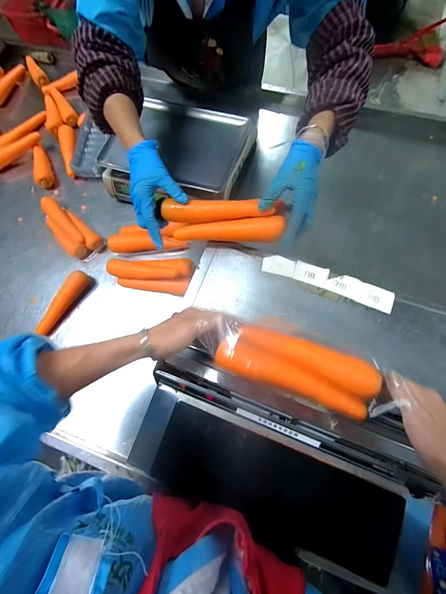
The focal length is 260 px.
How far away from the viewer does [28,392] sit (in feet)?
0.856

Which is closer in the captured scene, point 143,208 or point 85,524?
point 85,524

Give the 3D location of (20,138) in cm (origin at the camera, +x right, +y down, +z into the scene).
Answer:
(-60.4, -47.4, 77.7)

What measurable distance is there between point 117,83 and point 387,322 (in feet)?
1.976

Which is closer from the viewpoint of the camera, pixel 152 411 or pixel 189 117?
pixel 152 411

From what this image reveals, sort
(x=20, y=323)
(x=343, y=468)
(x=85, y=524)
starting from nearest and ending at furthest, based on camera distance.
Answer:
(x=85, y=524) → (x=343, y=468) → (x=20, y=323)

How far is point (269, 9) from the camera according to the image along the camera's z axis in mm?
521

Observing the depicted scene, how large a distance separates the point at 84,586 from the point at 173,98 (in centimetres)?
107.3

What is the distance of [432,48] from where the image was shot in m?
1.635

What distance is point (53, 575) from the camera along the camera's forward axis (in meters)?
0.159

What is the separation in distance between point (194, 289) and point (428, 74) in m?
2.410

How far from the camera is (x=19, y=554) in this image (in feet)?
0.520

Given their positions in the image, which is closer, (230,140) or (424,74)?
(230,140)

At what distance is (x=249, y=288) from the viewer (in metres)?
0.467

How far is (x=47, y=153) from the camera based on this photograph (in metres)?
0.801

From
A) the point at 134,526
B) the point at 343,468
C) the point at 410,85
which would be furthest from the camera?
the point at 410,85

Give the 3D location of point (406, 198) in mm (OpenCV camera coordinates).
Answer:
(480, -258, 682)

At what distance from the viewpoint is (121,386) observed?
2.767 feet

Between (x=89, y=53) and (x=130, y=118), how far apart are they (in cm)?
10.8

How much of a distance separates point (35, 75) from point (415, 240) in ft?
4.114

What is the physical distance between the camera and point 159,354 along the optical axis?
34.4 centimetres

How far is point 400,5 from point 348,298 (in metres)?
2.433

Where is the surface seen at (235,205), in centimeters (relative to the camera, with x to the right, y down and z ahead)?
(2.0, -15.3, 43.7)
